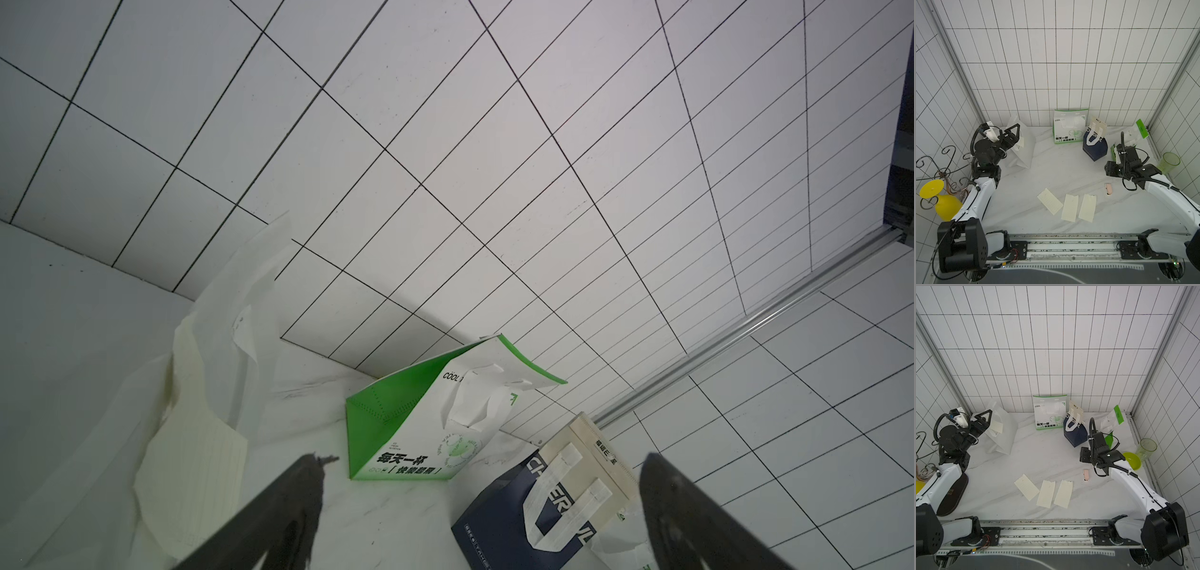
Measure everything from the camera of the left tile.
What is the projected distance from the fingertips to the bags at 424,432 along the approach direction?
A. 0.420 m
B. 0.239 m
B.
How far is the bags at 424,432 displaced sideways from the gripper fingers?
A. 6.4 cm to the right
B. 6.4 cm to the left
B.
